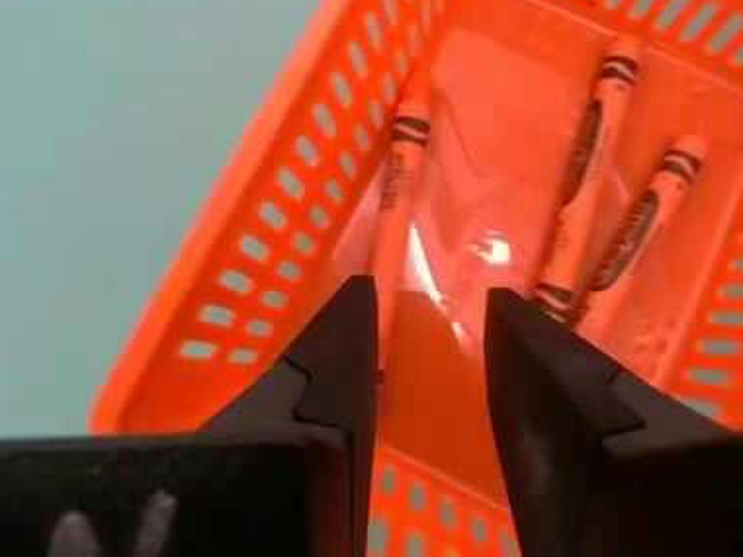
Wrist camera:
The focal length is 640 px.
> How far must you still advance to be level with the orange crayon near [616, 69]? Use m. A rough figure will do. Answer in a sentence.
The approach-axis offset between the TCP and the orange crayon near [616, 69] is 0.07 m.
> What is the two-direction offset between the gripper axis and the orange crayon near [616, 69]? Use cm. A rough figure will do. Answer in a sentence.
In the end effector's frame, pointing the fingers straight at the orange crayon near [616, 69] calls for a shift of 5 cm right and 3 cm up.
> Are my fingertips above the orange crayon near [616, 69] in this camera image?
No.
